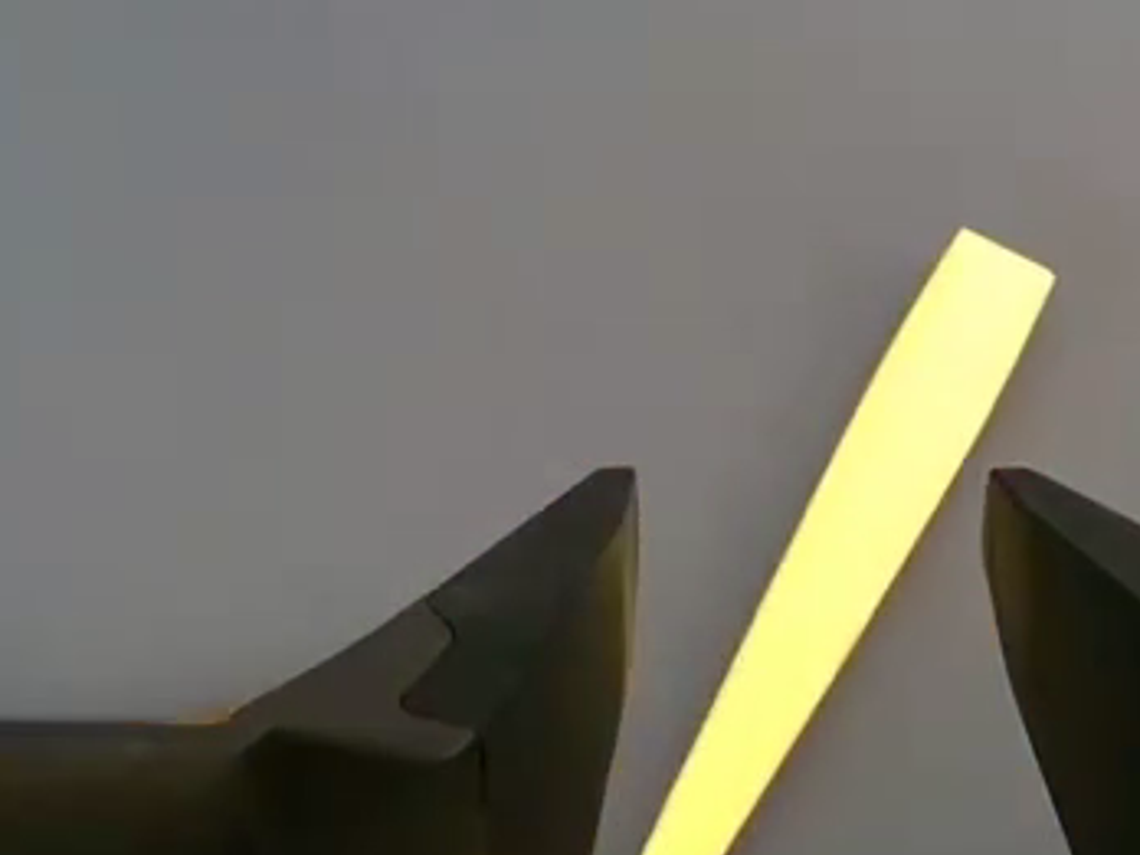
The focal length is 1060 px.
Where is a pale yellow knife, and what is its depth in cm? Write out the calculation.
Position in the image: (840, 555)
Edges: (785, 556), (880, 607)
Size in the image = √((880 − 785)² + (607 − 556)²) = 108 px
True size ≈ 1.7 cm
Distance = focal length × true size / size in the image = 1060 × 1.7 / 108 = 16.7 cm
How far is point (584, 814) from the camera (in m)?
0.083
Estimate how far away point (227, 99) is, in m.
0.215
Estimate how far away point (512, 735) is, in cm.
6.2
